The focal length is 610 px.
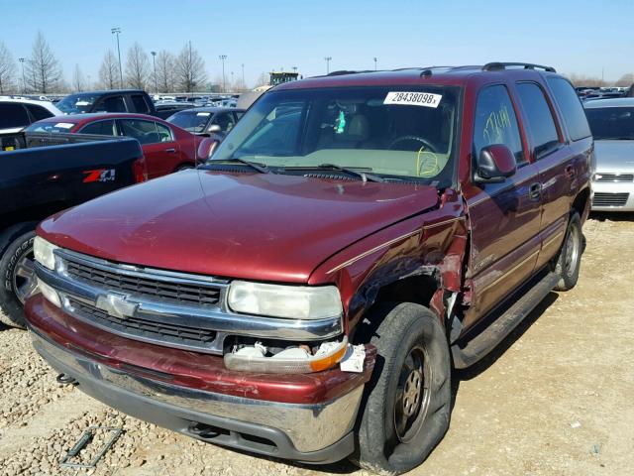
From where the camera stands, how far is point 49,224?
3.19m

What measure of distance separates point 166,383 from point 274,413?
0.48 metres

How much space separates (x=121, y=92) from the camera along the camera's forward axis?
1395 centimetres

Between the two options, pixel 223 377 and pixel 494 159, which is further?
pixel 494 159

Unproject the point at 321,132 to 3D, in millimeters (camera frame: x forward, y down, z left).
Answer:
(3973, -685, -29)

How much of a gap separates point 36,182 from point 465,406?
344 cm

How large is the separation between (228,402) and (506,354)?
9.16ft

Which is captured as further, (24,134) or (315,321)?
(24,134)

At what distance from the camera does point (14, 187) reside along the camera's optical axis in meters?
4.45

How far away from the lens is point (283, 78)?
37844 millimetres

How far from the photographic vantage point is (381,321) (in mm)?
2781

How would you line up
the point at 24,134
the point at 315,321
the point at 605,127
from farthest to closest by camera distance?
the point at 605,127, the point at 24,134, the point at 315,321

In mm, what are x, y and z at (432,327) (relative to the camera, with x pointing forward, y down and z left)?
(3043, 446, -574)

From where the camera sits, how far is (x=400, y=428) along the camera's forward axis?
2.99 m

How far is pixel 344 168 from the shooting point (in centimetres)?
357

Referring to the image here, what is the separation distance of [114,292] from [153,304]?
10.0 inches

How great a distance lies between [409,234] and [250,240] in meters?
0.79

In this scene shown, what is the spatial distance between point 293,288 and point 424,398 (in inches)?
48.4

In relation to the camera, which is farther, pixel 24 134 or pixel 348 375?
pixel 24 134

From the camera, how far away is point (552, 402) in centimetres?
382

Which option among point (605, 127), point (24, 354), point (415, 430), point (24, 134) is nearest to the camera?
point (415, 430)

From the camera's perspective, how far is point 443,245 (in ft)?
10.5

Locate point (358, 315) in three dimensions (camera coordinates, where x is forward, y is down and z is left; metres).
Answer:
(2.51, 0.32, -0.17)
